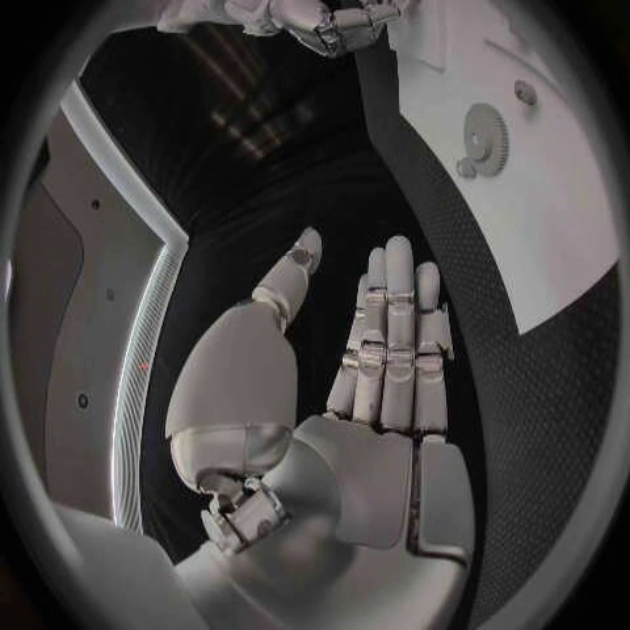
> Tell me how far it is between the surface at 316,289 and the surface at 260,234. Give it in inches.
22.2 inches
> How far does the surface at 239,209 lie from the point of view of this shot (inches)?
48.6 inches
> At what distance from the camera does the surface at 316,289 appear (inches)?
28.2 inches
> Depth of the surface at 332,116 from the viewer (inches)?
31.9 inches
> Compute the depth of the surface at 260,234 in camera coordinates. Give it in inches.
40.4 inches
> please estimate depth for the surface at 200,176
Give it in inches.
42.8 inches
